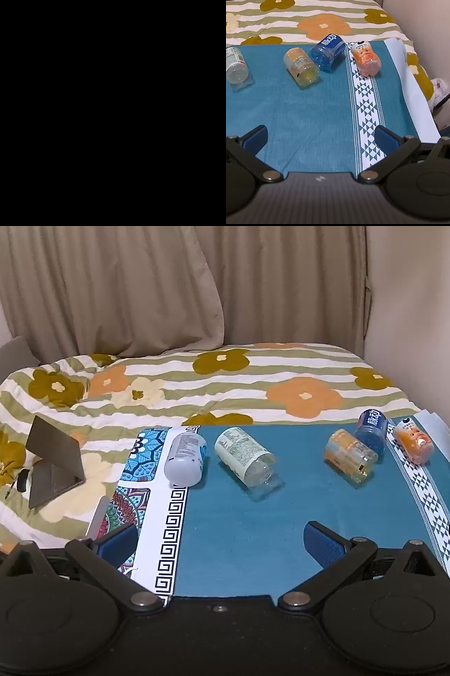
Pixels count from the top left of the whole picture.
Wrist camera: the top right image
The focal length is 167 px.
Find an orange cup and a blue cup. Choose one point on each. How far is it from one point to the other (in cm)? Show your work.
Orange cup: pixel (367, 61), depth ≈ 38.3 cm
Blue cup: pixel (328, 53), depth ≈ 39.1 cm
Offset across the image ≈ 9.5 cm
Depth offset = 39.1 − 38.3 = 0.8 cm
Distance = √(offset across the image² + depth offset²) = √(9.5² + 0.8²) = 9.5 cm
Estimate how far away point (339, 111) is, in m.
0.359
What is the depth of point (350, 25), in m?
0.907
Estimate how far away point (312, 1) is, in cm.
107.9
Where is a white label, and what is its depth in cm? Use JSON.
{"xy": [232, 57], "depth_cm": 37.6}
